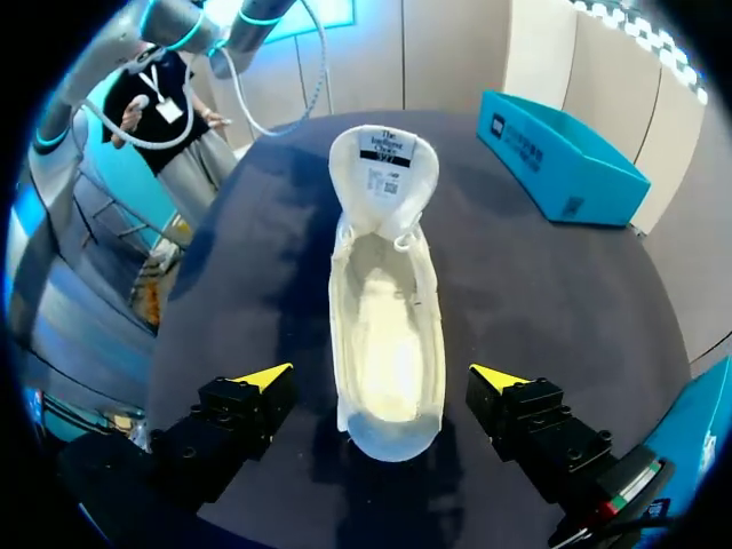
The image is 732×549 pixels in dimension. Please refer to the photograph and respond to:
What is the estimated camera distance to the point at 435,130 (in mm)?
537

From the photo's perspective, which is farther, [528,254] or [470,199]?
[470,199]

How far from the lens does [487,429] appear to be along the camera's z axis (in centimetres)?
8.0

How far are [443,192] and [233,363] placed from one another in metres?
0.390

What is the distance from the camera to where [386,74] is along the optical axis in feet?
4.043

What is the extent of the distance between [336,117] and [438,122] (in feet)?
1.054

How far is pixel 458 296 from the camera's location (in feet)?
0.866

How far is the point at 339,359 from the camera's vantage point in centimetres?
14.6

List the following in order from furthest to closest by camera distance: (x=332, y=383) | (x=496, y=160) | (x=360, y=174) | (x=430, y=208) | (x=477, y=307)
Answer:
(x=496, y=160) → (x=430, y=208) → (x=477, y=307) → (x=332, y=383) → (x=360, y=174)

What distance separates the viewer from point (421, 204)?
16.0 centimetres

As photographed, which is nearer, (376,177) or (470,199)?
(376,177)

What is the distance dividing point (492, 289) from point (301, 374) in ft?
0.766

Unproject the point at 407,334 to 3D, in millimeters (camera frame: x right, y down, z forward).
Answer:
(25, 51, 226)

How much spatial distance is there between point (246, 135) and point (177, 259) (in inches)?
43.44

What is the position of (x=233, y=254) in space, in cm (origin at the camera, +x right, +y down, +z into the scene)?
(-22.3, -4.1, 31.4)

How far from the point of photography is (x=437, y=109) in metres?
1.387

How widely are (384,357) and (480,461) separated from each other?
14.3 cm

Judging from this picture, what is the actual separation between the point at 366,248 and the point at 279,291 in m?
0.122

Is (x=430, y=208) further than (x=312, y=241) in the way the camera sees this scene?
Yes

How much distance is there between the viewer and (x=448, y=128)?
0.552 metres

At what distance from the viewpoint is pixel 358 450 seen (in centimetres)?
18.0

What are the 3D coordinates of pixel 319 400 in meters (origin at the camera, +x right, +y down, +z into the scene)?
(-0.060, 0.115, 0.206)

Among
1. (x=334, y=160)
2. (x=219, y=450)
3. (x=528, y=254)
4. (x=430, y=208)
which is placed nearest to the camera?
(x=219, y=450)
